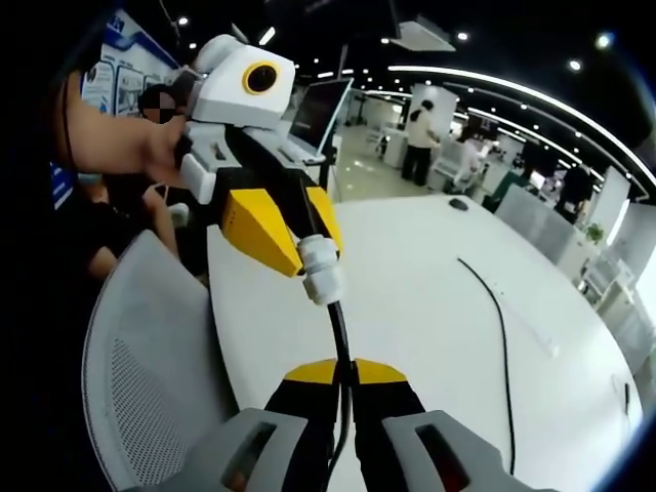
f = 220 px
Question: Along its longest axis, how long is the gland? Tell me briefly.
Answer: Around 0.03 m long.

